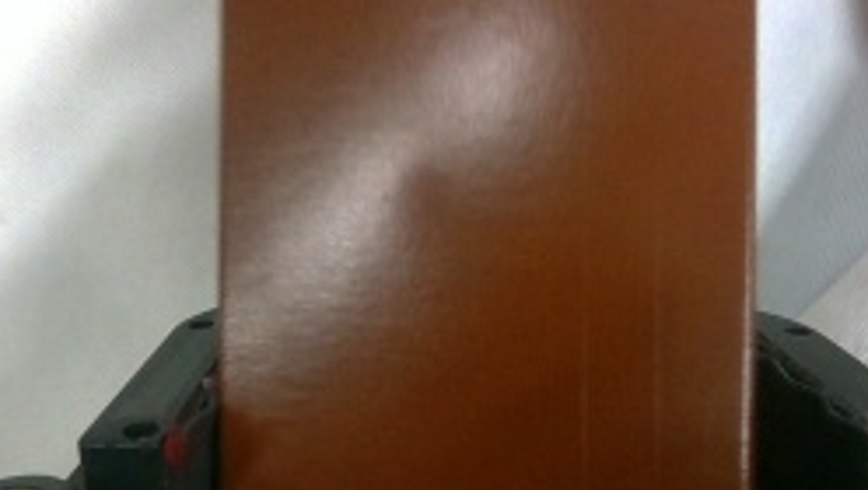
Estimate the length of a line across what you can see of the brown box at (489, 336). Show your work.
Real size: about 5.3 cm
Edge pixels: (225, 336), (750, 336)
Size in pixels = 750 - 225 = 525 px
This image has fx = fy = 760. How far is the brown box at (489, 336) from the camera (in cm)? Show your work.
Distance from the camera = focal length * real size / size in pixels = 760 * 5.3 / 525 = 7.7 cm
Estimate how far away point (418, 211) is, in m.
0.076
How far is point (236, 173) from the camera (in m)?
0.077
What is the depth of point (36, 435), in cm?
13.4
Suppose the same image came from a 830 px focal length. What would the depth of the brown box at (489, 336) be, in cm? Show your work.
Distance from the camera = focal length * real size / size in pixels = 830 * 5.3 / 525 = 8.4 cm
